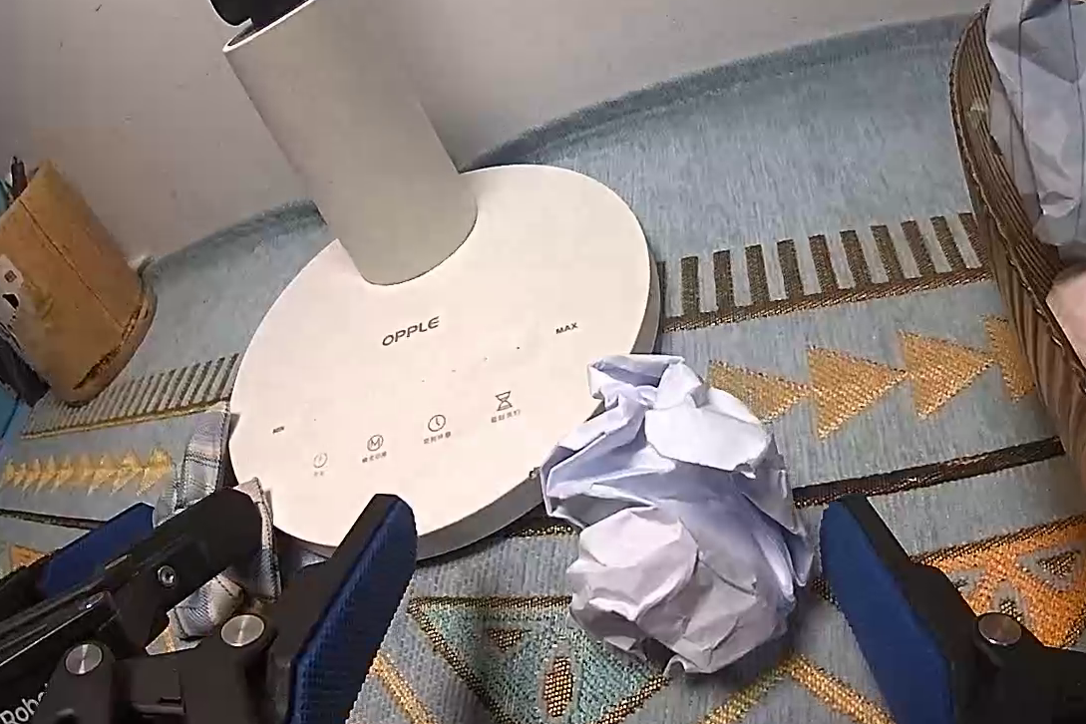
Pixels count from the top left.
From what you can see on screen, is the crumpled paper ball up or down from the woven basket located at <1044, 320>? down
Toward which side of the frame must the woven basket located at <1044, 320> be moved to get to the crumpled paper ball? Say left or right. left
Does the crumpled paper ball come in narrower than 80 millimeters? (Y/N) Y.
